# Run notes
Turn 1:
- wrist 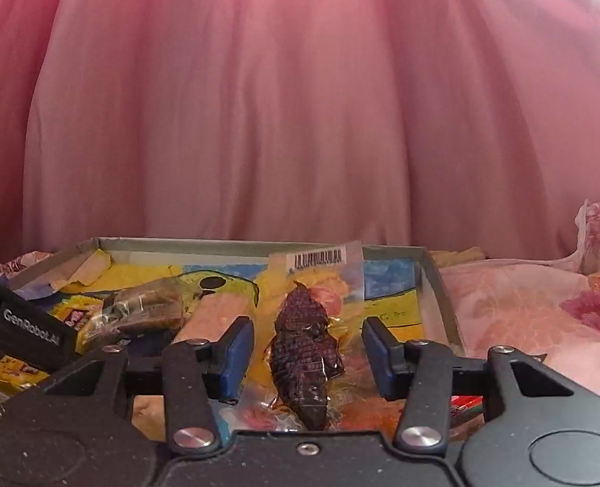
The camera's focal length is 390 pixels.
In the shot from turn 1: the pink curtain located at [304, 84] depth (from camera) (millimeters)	459
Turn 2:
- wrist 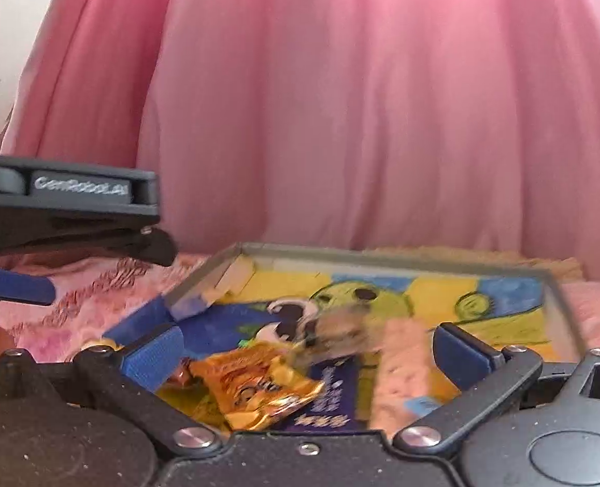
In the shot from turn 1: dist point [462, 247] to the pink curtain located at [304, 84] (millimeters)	298
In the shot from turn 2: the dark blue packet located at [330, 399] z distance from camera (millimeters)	221
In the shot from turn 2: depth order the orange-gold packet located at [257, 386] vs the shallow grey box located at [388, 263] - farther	shallow grey box
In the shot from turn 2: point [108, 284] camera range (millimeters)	487
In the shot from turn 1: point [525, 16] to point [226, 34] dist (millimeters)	396
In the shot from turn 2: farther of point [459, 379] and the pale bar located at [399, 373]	pale bar located at [399, 373]
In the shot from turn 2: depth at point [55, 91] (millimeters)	439
